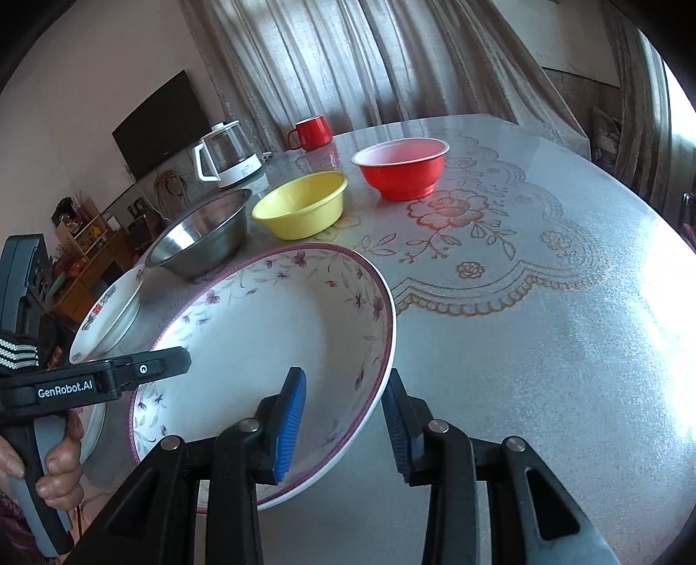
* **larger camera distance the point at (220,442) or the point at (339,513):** the point at (339,513)
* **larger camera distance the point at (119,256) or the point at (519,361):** the point at (119,256)
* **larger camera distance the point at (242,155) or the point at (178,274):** the point at (242,155)
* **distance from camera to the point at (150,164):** 63.9 in
